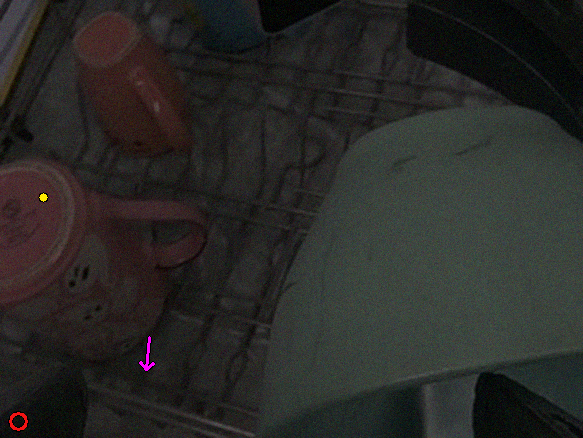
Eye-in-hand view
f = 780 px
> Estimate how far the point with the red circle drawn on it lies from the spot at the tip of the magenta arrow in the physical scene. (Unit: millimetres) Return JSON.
{"estimate_mm": 388}
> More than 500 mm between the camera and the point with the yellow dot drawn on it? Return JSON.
{"estimate": false}
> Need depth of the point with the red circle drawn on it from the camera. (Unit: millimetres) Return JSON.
{"estimate_mm": 121}
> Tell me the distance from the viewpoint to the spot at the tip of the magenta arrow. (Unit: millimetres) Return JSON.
{"estimate_mm": 500}
